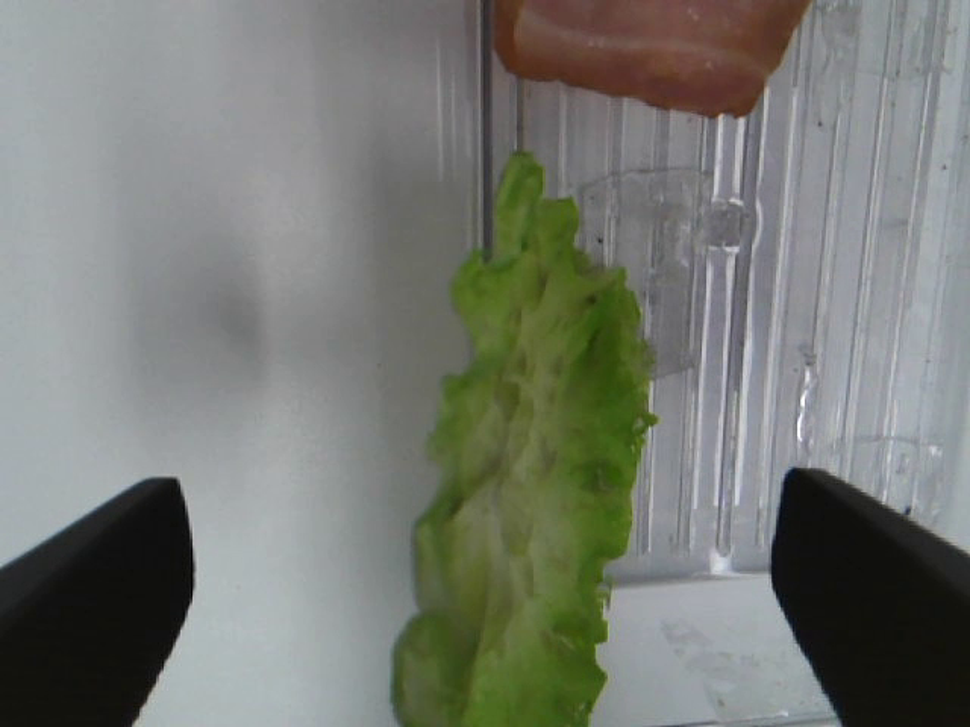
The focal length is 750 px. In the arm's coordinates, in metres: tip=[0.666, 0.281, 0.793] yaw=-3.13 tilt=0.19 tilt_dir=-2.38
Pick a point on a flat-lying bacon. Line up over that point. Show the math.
Flat-lying bacon: pixel (702, 56)
Spot straight below the gripper: (477, 514)
Offset right in the picture ≈ 0.056 m
Offset up in the picture ≈ 0.079 m
Picture right, in the arm's axes = (cos(yaw), sin(yaw)) = (cos(-3.13), sin(-3.13)) = (-1.000, -0.012)
Picture up, in the arm's axes = (-sin(yaw), cos(yaw)) = (0.012, -1.000)
Move = offset right × picture right + offset up × picture up = 0.056 × (-1.000, -0.012) + 0.079 × (0.012, -1.000) = (-0.055, -0.080) m
Target = tip + move = (0.666, 0.281) + (-0.055, -0.080) = (0.611, 0.201) m
Length of the move = √((-0.055)² + (-0.080)²) = 0.097 m
Already lined up (within 0.02 m)? 0.097 ≥ 0.02, so no
